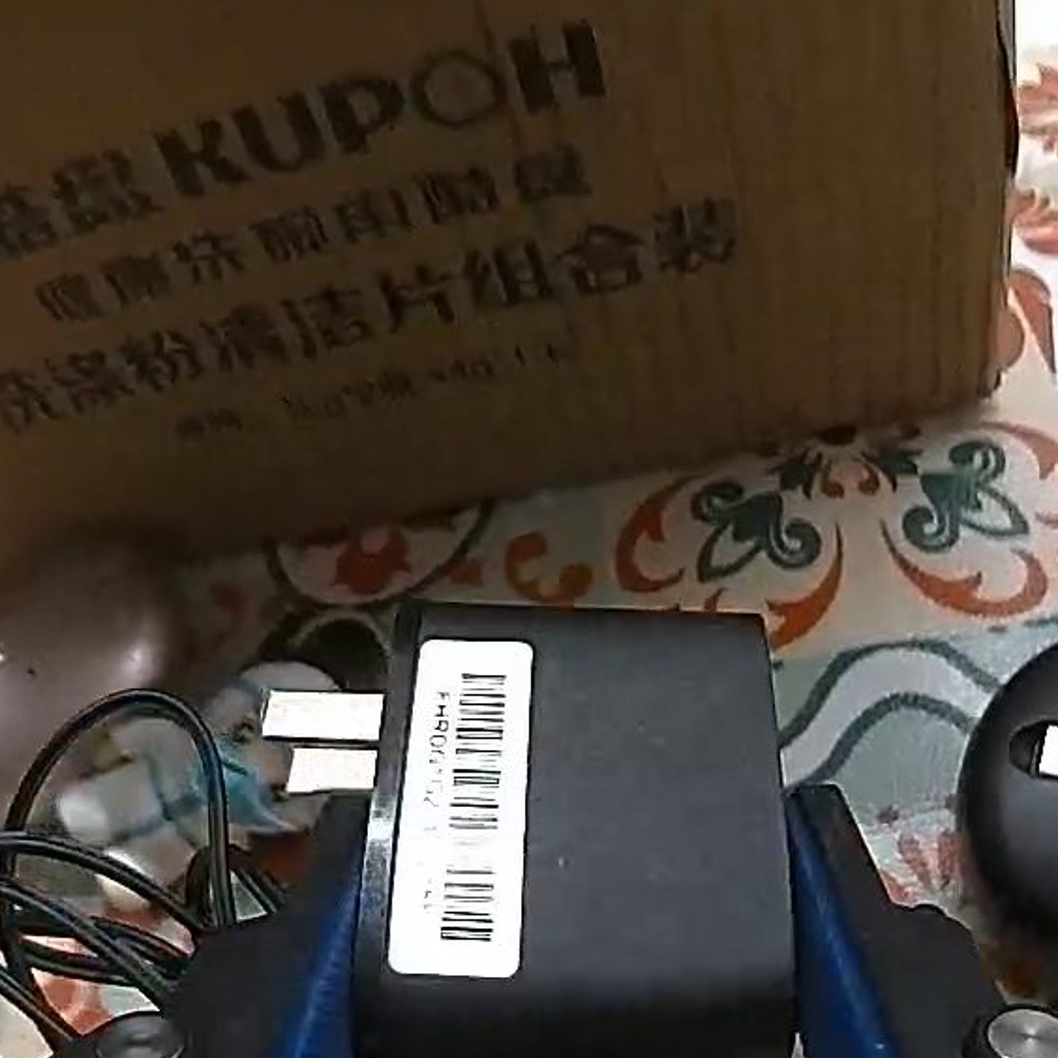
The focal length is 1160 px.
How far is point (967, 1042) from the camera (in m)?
0.075
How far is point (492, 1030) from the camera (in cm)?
9.7
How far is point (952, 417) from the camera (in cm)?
21.2
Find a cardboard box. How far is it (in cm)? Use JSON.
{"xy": [449, 49], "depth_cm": 14.6}
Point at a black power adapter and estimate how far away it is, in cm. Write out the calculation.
Position in the image: (574, 861)
Edge pixels: (366, 859), (785, 835)
Size in the image = √((785 - 366)² + (859 - 835)²) = 420 px
Real size ≈ 4.0 cm
Depth = focal length · real size / size in the image = 1160 · 4.0 / 420 = 11.0 cm
